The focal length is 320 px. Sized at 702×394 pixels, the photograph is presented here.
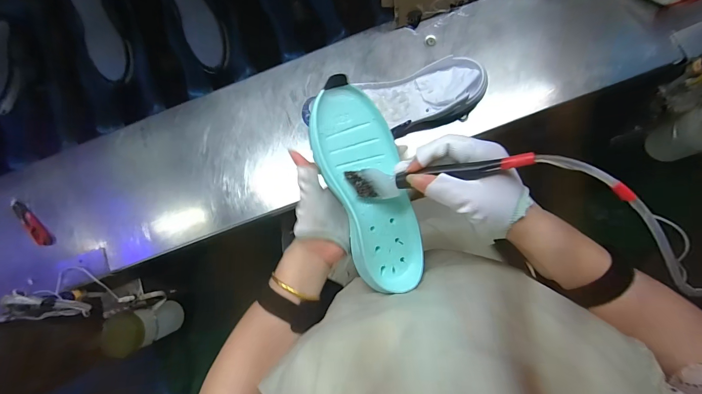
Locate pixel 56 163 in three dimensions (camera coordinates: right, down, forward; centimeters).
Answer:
(-52.7, -5.9, 56.6)

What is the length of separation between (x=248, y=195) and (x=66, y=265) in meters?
0.333

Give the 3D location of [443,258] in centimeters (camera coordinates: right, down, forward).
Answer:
(10.6, 7.1, 36.3)

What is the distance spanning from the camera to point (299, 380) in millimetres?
219

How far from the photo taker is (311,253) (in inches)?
13.32

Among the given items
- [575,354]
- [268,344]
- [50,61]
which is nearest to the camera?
[575,354]

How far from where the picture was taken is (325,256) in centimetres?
34.3

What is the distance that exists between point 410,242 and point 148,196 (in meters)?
0.452

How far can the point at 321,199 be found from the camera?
330 mm

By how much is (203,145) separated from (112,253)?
23.6cm

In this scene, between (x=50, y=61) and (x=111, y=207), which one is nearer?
(x=111, y=207)

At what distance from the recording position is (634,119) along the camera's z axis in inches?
22.73

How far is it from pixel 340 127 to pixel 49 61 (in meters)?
0.694

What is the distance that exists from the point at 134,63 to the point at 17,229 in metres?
0.358

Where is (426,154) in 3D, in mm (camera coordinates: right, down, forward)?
(68, -38, 285)

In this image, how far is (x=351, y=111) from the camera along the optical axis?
1.076 feet

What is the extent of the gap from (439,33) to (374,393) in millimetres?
519

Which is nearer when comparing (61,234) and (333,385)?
(333,385)

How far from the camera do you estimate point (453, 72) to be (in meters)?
0.467

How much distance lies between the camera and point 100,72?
606mm

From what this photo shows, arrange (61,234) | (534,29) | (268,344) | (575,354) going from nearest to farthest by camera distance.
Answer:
1. (575,354)
2. (268,344)
3. (534,29)
4. (61,234)

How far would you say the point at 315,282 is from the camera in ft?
1.130

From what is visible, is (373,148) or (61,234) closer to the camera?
(373,148)
